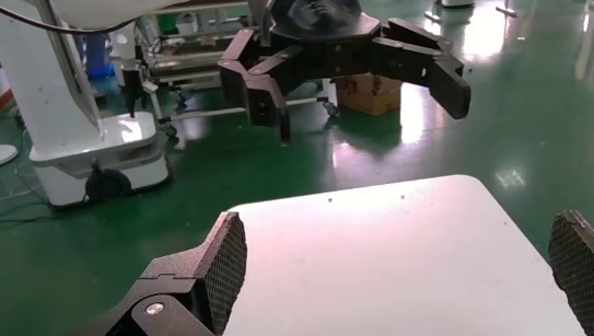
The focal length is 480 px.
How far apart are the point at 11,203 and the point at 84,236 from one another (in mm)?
681

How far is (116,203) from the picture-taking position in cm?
267.7

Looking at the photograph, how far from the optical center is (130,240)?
2347 millimetres

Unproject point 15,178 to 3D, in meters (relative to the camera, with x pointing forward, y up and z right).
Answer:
(3.065, -0.074, -1.639)

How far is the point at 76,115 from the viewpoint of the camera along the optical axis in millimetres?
2400

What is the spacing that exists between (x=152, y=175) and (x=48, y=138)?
0.54m

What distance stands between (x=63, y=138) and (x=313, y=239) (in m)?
1.86

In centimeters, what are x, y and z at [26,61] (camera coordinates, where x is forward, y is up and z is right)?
(224.1, 44.6, -113.6)

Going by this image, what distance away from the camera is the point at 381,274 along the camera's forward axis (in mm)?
865

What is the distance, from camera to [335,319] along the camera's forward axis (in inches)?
31.07

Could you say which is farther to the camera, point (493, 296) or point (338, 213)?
point (338, 213)

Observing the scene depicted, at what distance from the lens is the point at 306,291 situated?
856 millimetres

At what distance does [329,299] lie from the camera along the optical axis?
82.9 cm

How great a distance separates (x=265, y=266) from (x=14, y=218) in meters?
2.21

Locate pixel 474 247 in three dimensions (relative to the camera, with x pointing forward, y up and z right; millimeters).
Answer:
(890, -156, 347)

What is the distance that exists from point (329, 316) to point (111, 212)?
6.748 ft

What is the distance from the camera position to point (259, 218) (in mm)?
1078

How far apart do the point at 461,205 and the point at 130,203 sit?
205.5cm

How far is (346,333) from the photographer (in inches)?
29.79
